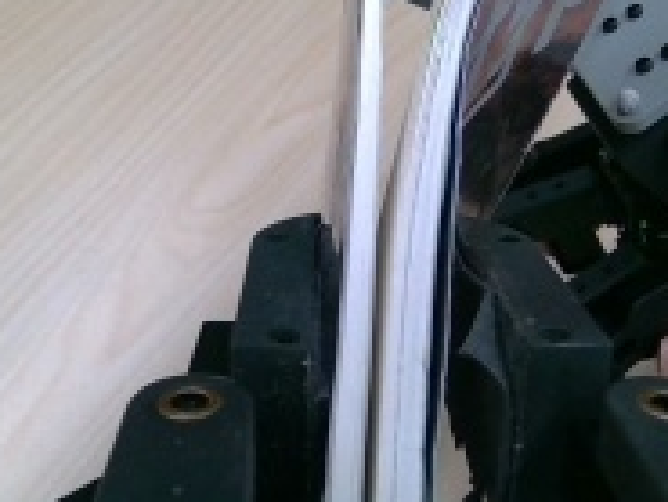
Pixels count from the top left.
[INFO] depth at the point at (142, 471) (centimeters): 6
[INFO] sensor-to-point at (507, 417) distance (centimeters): 8
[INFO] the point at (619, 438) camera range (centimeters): 7
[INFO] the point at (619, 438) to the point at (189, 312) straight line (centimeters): 31
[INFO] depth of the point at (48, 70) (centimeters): 44
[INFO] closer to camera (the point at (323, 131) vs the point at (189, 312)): point at (189, 312)
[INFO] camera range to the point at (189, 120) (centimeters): 43
